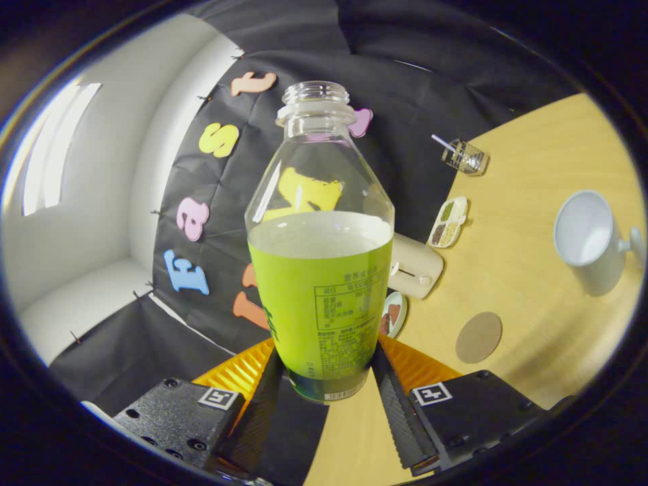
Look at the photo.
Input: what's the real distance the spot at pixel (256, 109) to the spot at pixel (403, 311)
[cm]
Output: approx. 110.4 cm
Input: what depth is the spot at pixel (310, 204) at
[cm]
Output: approx. 7.8 cm
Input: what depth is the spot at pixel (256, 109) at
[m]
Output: approx. 0.770 m
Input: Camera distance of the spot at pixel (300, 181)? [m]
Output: approx. 0.079 m
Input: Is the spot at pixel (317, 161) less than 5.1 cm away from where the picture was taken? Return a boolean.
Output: false
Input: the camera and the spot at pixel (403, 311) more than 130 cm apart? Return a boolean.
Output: false
